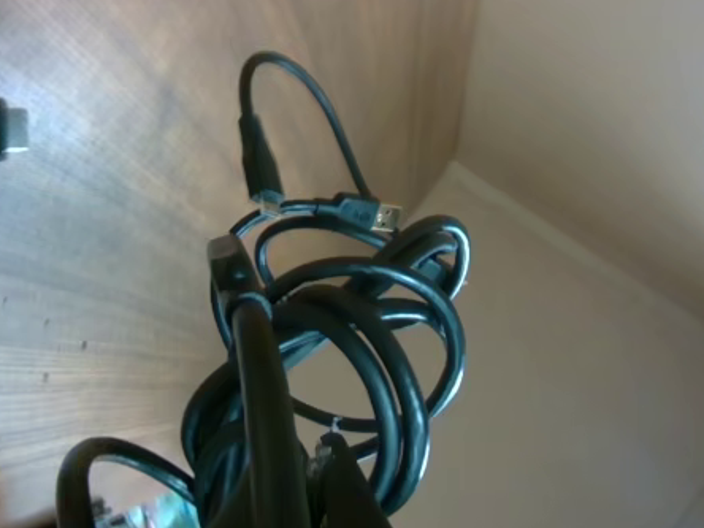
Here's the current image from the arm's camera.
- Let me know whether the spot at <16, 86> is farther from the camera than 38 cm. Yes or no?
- no
